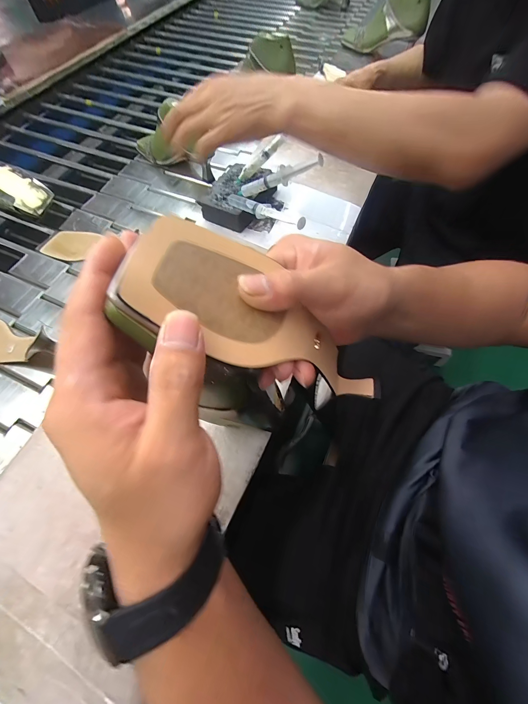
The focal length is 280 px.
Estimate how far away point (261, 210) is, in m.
0.404
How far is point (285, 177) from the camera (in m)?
0.408
